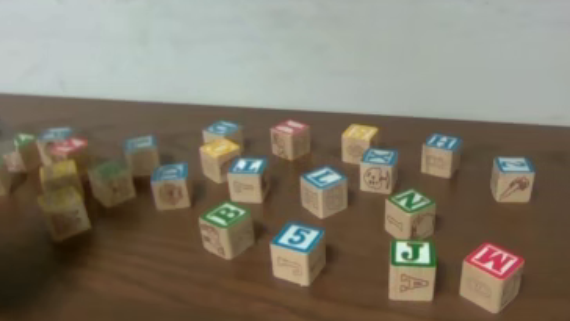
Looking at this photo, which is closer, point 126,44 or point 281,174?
point 281,174

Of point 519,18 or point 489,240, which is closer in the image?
point 489,240

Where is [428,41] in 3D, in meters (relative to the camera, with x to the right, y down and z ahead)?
(0.162, -0.133, 0.563)

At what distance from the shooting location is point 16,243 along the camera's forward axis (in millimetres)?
439

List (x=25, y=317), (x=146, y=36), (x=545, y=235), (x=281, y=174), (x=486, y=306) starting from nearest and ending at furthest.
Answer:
1. (x=486, y=306)
2. (x=25, y=317)
3. (x=545, y=235)
4. (x=281, y=174)
5. (x=146, y=36)

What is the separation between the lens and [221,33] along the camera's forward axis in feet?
2.100

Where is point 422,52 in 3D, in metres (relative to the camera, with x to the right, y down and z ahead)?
(0.157, -0.123, 0.571)

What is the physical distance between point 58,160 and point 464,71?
0.439 metres

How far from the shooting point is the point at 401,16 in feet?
1.840

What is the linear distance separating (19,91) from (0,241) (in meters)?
0.406

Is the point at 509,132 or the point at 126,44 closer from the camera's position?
the point at 509,132

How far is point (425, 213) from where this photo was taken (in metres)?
0.384

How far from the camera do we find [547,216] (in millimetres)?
406

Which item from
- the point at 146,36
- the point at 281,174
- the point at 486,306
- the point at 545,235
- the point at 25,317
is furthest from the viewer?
the point at 146,36

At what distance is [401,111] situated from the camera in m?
0.611

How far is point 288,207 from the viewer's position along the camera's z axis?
455 mm

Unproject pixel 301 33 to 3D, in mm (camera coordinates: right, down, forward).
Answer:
(21, -149, 607)

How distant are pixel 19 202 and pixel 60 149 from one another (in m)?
0.064

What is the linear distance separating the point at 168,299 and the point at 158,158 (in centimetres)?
22.6

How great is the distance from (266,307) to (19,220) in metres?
0.260

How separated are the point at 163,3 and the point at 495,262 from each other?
19.85 inches

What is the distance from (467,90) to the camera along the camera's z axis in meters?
0.574

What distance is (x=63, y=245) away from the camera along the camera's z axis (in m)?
0.433
